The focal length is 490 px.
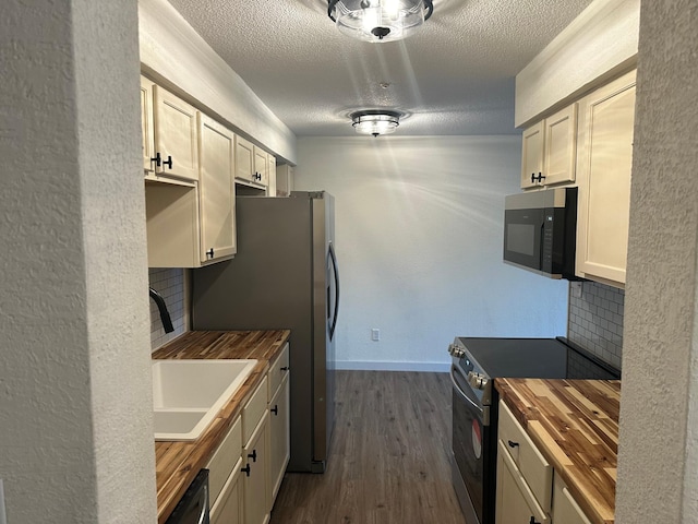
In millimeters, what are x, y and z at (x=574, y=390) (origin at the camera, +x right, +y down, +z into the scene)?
(909, 517, 1970)

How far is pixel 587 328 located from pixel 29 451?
8.35ft

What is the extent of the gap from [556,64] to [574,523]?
1822mm

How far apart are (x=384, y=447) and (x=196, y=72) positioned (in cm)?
261

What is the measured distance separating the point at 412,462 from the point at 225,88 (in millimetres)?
2508

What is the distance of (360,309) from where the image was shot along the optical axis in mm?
4941

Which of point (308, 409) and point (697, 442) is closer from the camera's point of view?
point (697, 442)

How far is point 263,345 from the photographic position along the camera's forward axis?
2.65 m

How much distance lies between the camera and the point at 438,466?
122 inches

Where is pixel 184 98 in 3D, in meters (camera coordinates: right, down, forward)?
(-0.69, -0.68, 2.05)

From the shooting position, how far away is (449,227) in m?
4.81

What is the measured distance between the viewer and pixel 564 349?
2660mm

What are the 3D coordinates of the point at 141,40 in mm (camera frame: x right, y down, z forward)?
(-669, -711, 1571)

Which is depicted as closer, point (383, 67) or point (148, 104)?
point (148, 104)

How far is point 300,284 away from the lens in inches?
117

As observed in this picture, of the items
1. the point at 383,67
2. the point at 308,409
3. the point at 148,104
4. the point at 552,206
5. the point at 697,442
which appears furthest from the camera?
the point at 308,409

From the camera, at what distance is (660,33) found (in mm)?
710

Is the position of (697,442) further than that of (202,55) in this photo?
No

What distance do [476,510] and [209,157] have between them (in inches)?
82.4

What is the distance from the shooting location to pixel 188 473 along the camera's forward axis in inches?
52.2

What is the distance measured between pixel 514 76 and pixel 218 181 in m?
1.73

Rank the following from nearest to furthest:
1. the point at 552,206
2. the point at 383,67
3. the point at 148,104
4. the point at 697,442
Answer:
the point at 697,442
the point at 148,104
the point at 552,206
the point at 383,67

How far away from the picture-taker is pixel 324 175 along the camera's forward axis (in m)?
4.84
